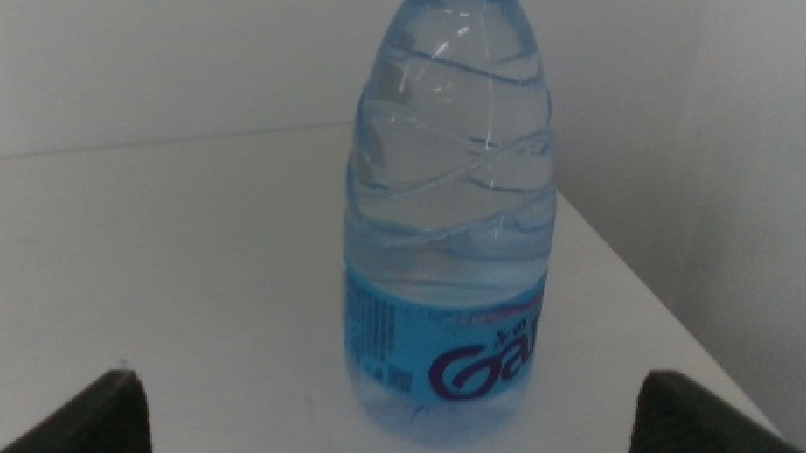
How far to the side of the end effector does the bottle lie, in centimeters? 2.3 centimeters to the right
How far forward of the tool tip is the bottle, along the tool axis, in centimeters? 10.7 centimeters
